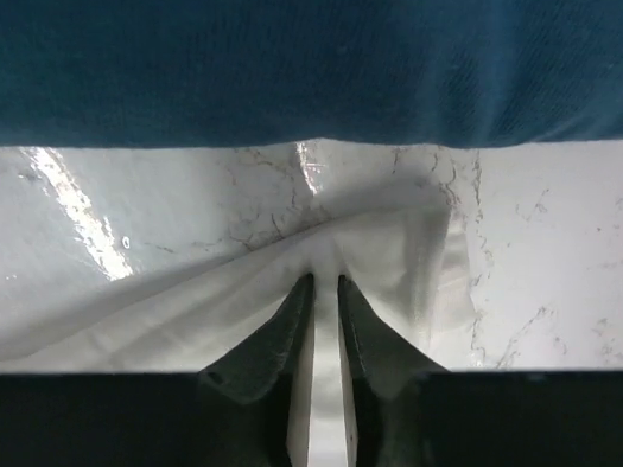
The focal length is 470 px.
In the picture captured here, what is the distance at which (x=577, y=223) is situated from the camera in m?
0.168

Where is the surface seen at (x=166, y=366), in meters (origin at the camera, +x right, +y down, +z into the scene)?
(-0.046, 0.043, 0.150)

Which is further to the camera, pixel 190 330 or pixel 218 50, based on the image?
pixel 190 330

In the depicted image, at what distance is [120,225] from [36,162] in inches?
0.99

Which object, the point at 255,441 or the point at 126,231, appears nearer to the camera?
the point at 255,441

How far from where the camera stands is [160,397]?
3.5 centimetres

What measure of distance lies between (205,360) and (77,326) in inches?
1.56

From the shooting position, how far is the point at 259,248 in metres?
0.141

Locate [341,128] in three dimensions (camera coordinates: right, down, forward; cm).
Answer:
(0.4, -1.4, 6.1)

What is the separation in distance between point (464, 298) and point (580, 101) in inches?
4.87

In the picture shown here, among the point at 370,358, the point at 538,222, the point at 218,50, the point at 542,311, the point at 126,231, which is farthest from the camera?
the point at 542,311

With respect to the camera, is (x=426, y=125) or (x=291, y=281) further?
(x=291, y=281)

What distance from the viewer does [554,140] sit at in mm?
69

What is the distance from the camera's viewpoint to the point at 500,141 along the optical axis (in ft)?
0.223

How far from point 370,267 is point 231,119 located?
0.339 ft

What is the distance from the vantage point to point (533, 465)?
0.100 ft

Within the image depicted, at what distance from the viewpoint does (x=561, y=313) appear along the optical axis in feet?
0.637

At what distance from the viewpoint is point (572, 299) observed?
19.1 cm

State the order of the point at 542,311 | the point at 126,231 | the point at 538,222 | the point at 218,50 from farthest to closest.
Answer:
the point at 542,311, the point at 538,222, the point at 126,231, the point at 218,50

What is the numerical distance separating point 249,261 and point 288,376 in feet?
0.214

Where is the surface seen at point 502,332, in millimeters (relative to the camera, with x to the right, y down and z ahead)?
(80, 41, 191)

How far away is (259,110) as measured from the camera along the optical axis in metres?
0.054

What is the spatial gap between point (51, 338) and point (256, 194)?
0.074m
